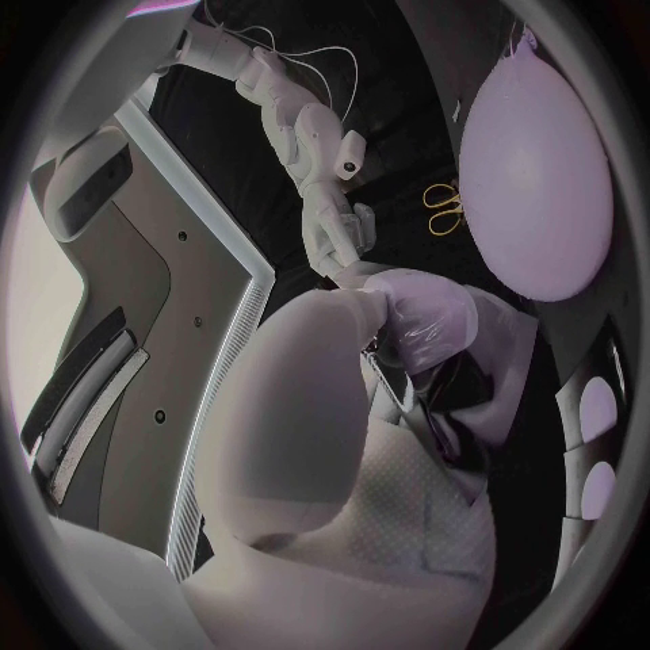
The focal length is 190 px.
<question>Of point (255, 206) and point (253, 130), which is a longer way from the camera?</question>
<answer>Point (255, 206)</answer>
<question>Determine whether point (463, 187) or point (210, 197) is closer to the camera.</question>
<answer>Point (463, 187)</answer>
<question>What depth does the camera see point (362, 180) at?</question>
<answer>107.3 cm</answer>
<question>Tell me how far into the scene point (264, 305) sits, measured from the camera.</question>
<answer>172.7 cm</answer>
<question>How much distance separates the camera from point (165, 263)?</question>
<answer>101.7 cm</answer>
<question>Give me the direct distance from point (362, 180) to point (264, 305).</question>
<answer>122.9 cm</answer>
